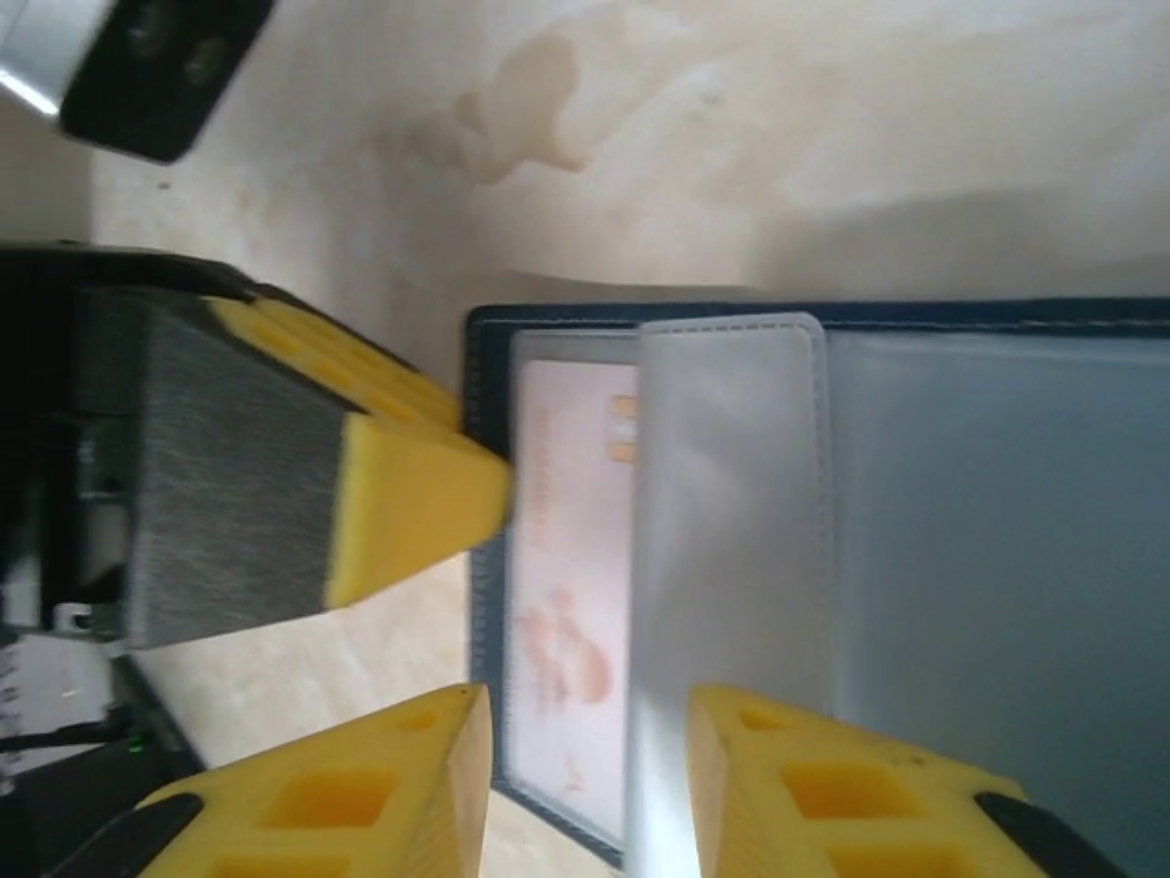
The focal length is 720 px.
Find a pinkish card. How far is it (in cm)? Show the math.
Pixel: (576, 549)
Opposite edges: (560, 816), (577, 330)
Span in pixels = sqrt((577 - 560)^2 + (816 - 330)^2) = 486 px
Real span ≈ 9.6 cm
Distance from the camera = focal length * real span / span in pixels = 720 * 9.6 / 486 = 14.2 cm
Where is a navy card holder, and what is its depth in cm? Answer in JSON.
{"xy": [988, 531], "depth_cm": 9.2}
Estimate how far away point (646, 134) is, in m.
0.125
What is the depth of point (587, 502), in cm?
13.4
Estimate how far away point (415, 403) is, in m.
0.145
